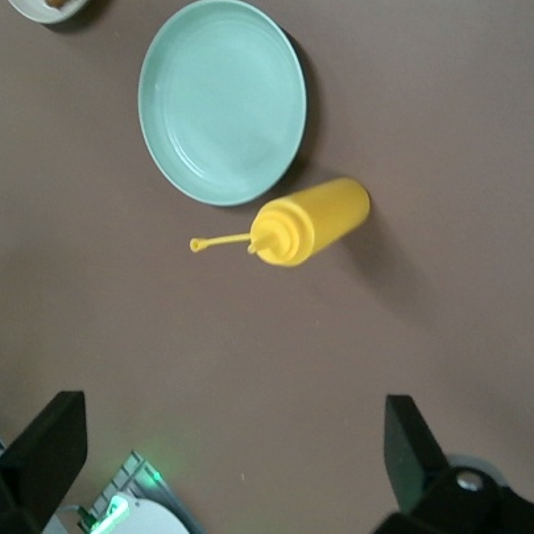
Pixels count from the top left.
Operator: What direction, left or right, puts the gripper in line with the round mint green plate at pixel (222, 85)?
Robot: left
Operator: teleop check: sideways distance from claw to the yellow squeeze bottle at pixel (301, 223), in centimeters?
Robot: From here, 3.2 centimeters right.
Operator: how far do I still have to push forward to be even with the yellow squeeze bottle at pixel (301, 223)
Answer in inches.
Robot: 7.7 inches or so.
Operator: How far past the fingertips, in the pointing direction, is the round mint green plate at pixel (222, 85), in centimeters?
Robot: Estimated 37.3 centimeters.
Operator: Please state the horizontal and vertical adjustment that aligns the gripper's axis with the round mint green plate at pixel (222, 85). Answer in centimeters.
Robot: It's 3.8 centimeters left and 15.4 centimeters up in the gripper's frame.
